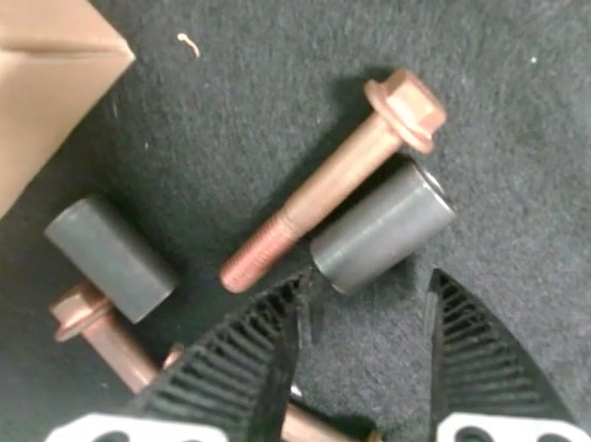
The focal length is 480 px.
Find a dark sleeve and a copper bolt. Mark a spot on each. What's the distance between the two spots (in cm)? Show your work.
Dark sleeve: at (383, 230), depth ≈ 12.5 cm
Copper bolt: at (336, 188), depth ≈ 12.6 cm
Difference in the image plane ≈ 1.6 cm
Depth difference = 12.6 − 12.5 = 0.1 cm
Straight-line distance = √(difference in the image plane² + depth difference²) = √(1.6² + 0.1²) = 1.6 cm
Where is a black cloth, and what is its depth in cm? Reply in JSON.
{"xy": [551, 88], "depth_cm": 11.5}
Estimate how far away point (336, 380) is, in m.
0.155
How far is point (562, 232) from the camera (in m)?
0.124
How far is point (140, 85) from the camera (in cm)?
13.9
